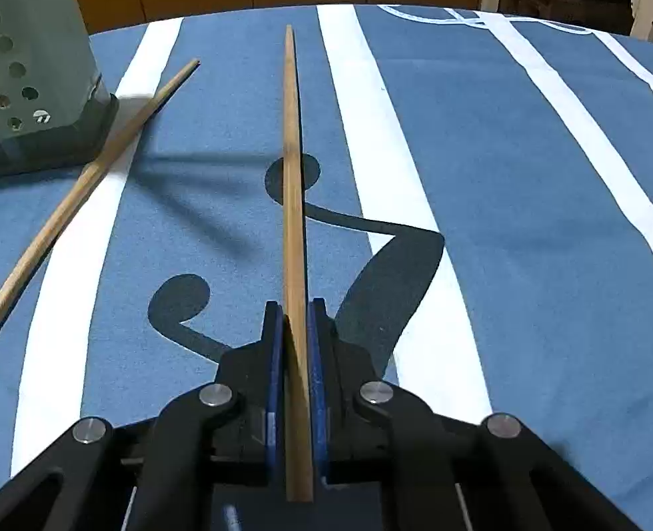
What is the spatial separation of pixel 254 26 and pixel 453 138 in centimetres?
16.9

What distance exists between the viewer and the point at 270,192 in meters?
0.168

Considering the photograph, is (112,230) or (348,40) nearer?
(112,230)

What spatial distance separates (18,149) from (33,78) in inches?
1.94

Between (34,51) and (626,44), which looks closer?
(34,51)

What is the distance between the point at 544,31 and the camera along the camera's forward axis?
271mm

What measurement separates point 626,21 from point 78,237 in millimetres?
1353

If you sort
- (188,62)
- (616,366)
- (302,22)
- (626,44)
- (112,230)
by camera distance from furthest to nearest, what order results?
(626,44)
(302,22)
(188,62)
(112,230)
(616,366)

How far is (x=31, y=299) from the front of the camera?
137 mm

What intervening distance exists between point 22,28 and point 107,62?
137 mm

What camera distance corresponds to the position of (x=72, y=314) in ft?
0.440

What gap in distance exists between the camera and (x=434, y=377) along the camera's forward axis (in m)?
0.126

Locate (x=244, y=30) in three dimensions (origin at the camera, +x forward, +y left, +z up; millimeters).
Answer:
(251, 56, 164)

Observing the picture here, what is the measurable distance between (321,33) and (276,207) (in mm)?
158

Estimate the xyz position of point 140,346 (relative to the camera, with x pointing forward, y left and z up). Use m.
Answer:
(0.130, 0.063, -0.029)

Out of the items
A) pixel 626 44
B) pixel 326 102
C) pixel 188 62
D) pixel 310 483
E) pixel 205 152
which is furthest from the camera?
pixel 626 44

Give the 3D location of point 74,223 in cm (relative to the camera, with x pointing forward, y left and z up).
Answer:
(15.8, 11.2, 1.6)

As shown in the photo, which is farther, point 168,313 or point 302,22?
point 302,22

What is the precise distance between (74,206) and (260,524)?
0.498ft

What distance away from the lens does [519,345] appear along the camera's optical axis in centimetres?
13.1

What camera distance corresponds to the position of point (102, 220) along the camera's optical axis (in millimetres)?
159

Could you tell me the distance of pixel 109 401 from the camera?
0.387 ft

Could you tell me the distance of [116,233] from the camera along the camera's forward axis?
156mm
